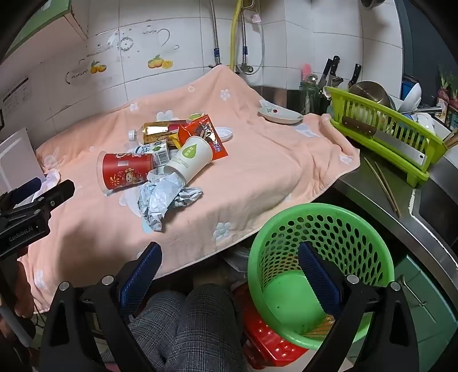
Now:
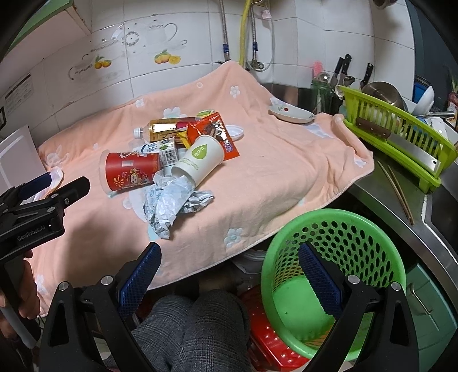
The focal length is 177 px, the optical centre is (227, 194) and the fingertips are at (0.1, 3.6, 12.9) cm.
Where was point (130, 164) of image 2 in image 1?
[125, 164]
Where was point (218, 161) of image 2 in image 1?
[207, 160]
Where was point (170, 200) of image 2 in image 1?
[162, 194]
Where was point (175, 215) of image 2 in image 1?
[166, 207]
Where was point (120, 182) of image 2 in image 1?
[116, 181]
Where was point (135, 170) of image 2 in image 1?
[130, 170]
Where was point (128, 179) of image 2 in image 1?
[124, 178]
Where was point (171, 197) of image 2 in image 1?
[163, 192]
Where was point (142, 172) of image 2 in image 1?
[137, 171]
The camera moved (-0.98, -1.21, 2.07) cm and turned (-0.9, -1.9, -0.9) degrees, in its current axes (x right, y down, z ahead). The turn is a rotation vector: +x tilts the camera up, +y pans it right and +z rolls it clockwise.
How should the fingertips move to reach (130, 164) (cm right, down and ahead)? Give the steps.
In image 1: (125, 164)
Lens distortion: too large to triangulate
Depth by eye: about 27.9 cm
Right of the camera: about -17.5 cm
Down from the camera: about -5.4 cm
From the fingertips = (right, down, depth) - fingertips = (-17.5, -5.4, 27.9) - (0.1, 3.6, 12.9) = (-17.6, -9.0, 15.0) cm
Is that point where the fingertips would close? no
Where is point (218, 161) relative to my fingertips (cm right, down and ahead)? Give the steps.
In image 1: (207, 160)
Lens distortion: small
Without the rotation = (207, 160) rotated by (0.9, 1.9, 0.9) degrees = (213, 157)
Disparity in x = 213 - 218 = -5 px, too small to triangulate
Depth by eye: about 31.7 cm
Right of the camera = (x - centre x) * depth / focal length = (218 - 227) * 31.7 / 177 = -1.6 cm
Down from the camera = (y - centre y) * depth / focal length = (161 - 194) * 31.7 / 177 = -5.9 cm
From the fingertips = (right, down, depth) - fingertips = (-1.6, -5.9, 31.7) - (0.1, 3.6, 12.9) = (-1.7, -9.5, 18.8) cm
Is that point where the fingertips would close? no
